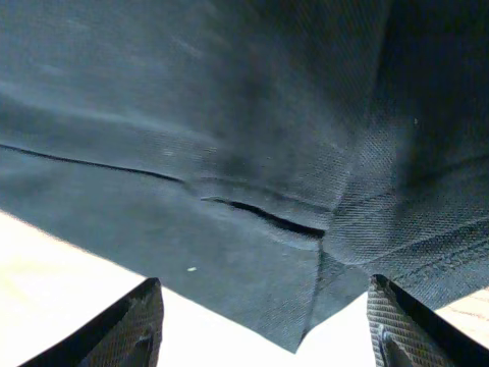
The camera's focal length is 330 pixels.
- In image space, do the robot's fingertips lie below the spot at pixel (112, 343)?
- no
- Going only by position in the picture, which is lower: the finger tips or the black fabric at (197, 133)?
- the finger tips
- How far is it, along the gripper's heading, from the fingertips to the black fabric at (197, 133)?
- 4.7 centimeters
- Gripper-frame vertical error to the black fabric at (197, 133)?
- up: 3.7 centimeters
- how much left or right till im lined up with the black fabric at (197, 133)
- left: 2.5 centimeters
